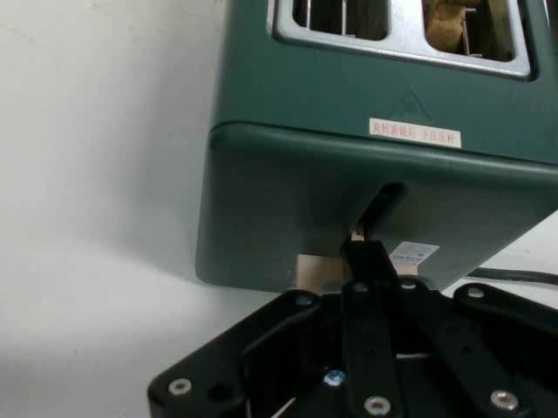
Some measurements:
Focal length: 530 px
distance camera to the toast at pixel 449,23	0.217 m
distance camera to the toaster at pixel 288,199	0.193 m
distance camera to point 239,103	0.167 m
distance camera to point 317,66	0.177 m
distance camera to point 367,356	0.110 m
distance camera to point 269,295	0.311 m
